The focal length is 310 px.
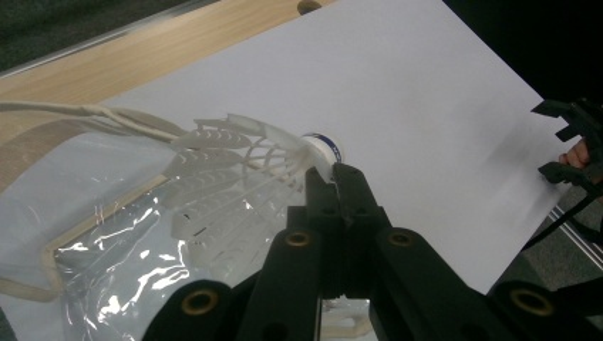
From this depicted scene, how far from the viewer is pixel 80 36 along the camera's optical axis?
1.167 metres

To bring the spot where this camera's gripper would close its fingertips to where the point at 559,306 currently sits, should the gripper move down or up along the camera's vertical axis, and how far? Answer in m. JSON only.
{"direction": "down", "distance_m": 0.017}

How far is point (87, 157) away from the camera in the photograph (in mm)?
357

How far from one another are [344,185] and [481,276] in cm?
41.5

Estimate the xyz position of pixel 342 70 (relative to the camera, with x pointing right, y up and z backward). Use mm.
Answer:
(64, 159, -488)

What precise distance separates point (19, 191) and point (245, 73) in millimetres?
299

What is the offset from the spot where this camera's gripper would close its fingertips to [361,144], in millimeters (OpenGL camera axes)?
(78, 46, -336)

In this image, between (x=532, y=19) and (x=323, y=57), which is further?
(x=532, y=19)

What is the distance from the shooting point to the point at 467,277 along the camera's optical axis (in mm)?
414

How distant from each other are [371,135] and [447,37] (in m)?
0.280

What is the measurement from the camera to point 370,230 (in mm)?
79

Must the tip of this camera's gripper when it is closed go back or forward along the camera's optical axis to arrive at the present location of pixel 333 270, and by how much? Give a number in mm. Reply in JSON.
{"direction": "back", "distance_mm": 32}

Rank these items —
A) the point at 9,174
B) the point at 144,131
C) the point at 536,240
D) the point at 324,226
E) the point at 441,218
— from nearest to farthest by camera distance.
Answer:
the point at 324,226, the point at 144,131, the point at 9,174, the point at 441,218, the point at 536,240

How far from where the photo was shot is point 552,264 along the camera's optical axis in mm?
1283

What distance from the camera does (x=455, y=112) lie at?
511mm

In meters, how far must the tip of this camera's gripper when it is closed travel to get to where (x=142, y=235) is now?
0.303

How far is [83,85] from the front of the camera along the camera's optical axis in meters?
0.396

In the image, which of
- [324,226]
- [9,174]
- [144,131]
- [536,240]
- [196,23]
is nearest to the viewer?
[324,226]

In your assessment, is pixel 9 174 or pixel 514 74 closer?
pixel 9 174

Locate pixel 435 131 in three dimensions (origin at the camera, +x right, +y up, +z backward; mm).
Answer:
(213, 62, -489)

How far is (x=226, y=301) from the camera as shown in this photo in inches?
2.21

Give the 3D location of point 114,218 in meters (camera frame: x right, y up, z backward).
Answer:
(-0.209, -0.053, -0.342)

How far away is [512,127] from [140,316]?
61.4cm

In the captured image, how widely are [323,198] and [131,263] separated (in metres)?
0.317

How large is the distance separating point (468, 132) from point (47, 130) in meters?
0.575

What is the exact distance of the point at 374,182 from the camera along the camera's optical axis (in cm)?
43.3

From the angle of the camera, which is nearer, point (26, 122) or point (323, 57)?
point (26, 122)
